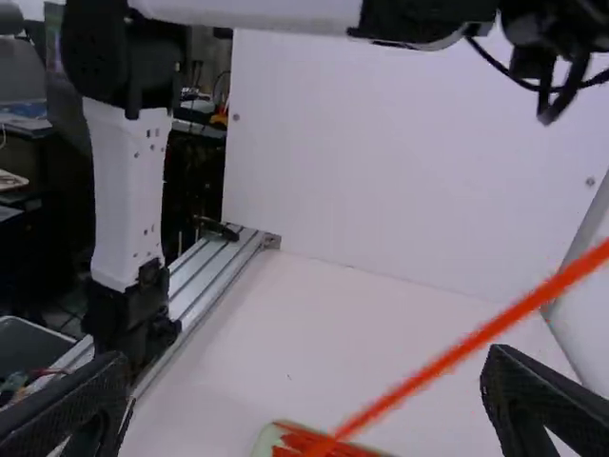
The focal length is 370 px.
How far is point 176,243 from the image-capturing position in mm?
1918

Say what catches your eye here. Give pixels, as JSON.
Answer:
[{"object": "tie", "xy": [458, 354]}]

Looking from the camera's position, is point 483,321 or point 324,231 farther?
point 324,231

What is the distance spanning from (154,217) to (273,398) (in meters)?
0.307

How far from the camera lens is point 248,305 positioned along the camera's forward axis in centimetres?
70.7

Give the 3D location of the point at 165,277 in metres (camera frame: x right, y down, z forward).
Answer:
(-0.168, 0.053, 0.446)

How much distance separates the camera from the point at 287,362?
59.2cm

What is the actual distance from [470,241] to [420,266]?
12.1cm

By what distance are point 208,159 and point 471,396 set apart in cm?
159.9

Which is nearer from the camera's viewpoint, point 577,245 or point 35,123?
point 577,245

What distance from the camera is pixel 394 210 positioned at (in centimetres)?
82.0

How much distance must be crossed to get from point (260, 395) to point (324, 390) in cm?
9.7

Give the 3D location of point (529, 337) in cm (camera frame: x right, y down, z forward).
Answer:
(45.1, 21.1, 74.6)

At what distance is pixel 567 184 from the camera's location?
72.5 centimetres

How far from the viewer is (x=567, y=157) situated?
707mm

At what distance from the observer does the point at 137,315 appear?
16.56 inches

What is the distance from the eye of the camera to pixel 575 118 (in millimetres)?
680

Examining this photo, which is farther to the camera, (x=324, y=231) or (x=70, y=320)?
(x=70, y=320)
